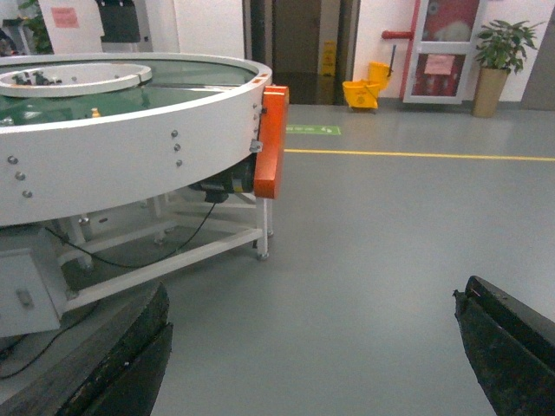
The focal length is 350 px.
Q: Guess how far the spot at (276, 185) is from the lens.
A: In this image, the depth of the spot at (276, 185) is roughly 1.37 metres.
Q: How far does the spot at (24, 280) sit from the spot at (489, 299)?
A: The distance from the spot at (489, 299) to the spot at (24, 280) is 1.27 metres.
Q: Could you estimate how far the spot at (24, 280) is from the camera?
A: The estimated depth of the spot at (24, 280) from the camera is 1.04 metres.
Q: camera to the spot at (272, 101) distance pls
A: The estimated depth of the spot at (272, 101) from the camera is 1.31 metres.
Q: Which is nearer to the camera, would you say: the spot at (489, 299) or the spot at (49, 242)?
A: When the spot at (489, 299) and the spot at (49, 242) are compared by distance to the camera, the closer is the spot at (489, 299).
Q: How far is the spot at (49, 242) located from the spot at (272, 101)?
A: As the crow flies, the spot at (49, 242) to the spot at (272, 101) is 0.90 metres.
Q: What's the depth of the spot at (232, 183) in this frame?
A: The photo places the spot at (232, 183) at a depth of 1.37 metres.
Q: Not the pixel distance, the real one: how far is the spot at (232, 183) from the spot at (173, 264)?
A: The spot at (232, 183) and the spot at (173, 264) sit about 0.43 metres from each other.
